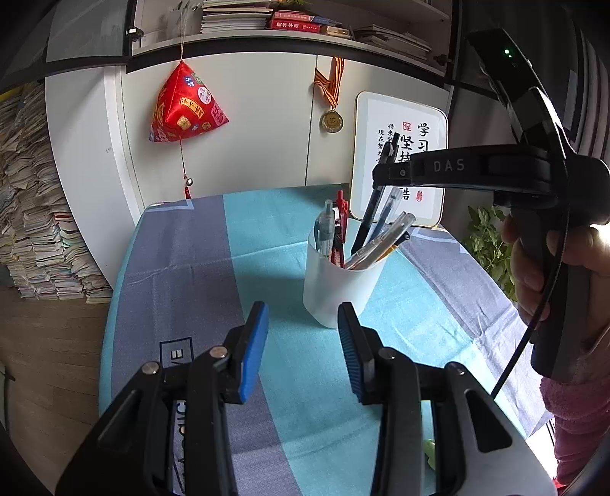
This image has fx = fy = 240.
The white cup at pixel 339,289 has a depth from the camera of 20.2 cm.
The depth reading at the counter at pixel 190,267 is 29.2 cm.
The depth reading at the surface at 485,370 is 19.6 cm.
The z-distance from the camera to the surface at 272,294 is 27.4 cm.
